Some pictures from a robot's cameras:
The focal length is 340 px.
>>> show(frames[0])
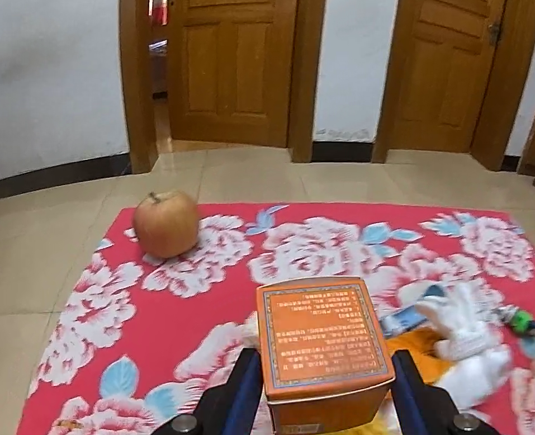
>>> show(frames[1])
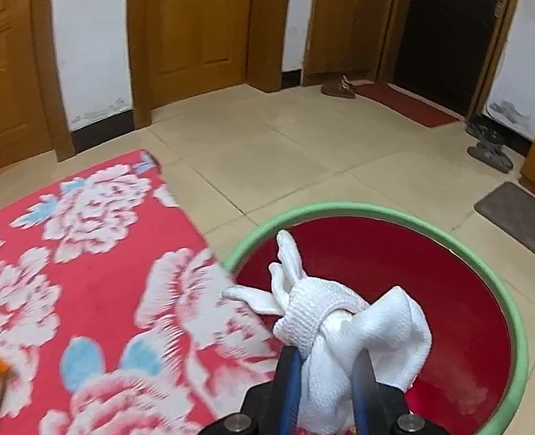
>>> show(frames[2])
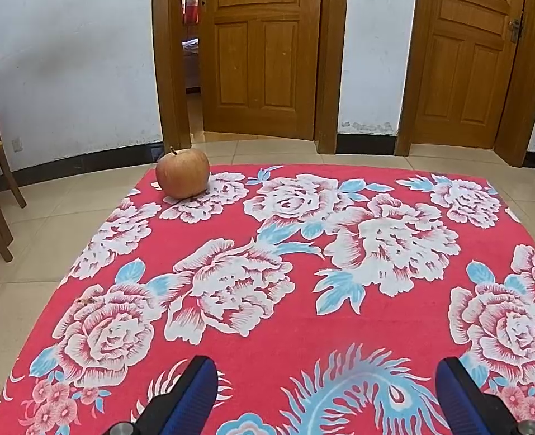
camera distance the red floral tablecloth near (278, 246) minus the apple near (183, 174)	-2.7 inches
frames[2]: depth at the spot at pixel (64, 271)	47.9 inches
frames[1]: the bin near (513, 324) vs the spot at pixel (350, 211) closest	the bin near (513, 324)
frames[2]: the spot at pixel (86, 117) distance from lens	70.6 inches
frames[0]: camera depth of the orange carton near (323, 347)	4.2 inches
